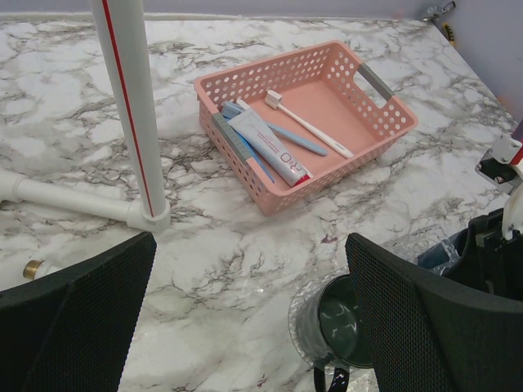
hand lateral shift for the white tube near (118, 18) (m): 0.066 to the left
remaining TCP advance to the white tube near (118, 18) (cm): 9.1
